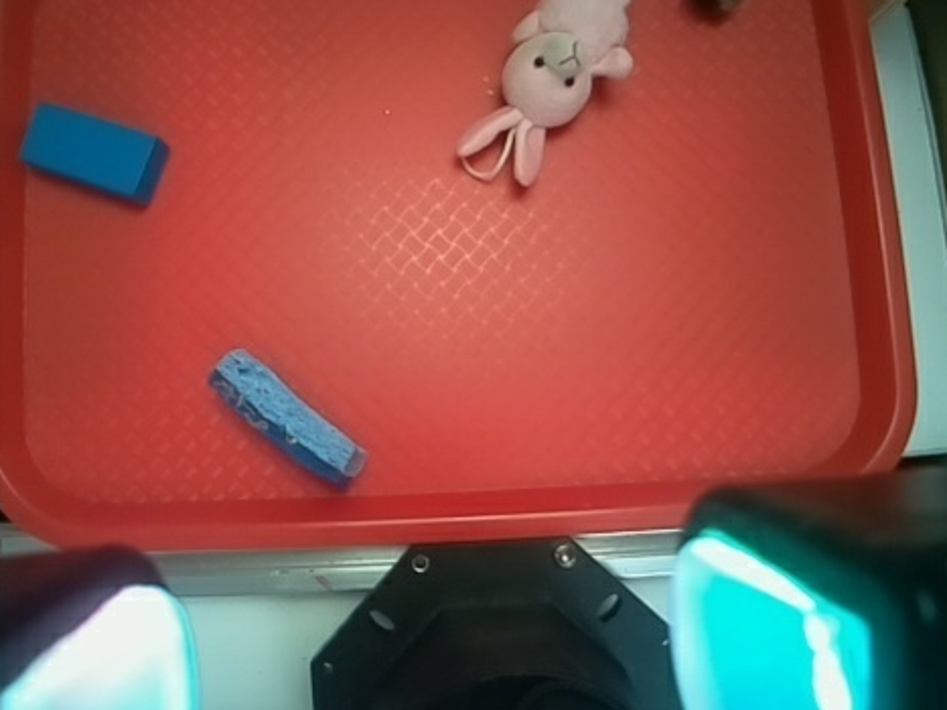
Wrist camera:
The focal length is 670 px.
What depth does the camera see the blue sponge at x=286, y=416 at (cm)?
roughly 26.2 cm
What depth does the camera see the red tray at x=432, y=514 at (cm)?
roughly 27.6 cm
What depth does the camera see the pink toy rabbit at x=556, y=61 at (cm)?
roughly 26.6 cm
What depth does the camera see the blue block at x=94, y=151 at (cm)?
roughly 28.0 cm
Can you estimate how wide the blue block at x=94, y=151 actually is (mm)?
roughly 30 mm
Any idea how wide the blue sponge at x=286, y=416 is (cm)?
roughly 2.0 cm
